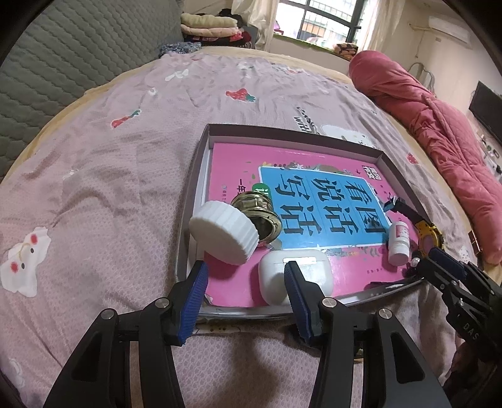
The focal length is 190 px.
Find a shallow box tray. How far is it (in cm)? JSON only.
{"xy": [295, 133], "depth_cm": 25.3}
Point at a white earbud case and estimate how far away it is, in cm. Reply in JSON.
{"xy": [273, 275], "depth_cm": 13.0}
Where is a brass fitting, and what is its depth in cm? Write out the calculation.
Position in the image: (257, 210)
Opposite edges: (246, 191), (278, 235)
Span in the image = √((278 − 246)² + (235 − 191)²) = 54 px
Actual span ≈ 4.3 cm
Depth = focal length × actual span ÷ span in the image = 190 × 4.3 ÷ 54 = 15.1 cm
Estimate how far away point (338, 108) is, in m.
0.458
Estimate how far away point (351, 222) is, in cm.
19.5
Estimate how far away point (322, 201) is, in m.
0.209
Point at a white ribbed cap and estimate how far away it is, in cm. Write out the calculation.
Position in the image: (224, 234)
Opposite edges: (194, 213), (254, 250)
Span in the image = √((254 − 194)² + (250 − 213)²) = 70 px
Actual span ≈ 4.6 cm
Depth = focal length × actual span ÷ span in the image = 190 × 4.6 ÷ 70 = 12.5 cm
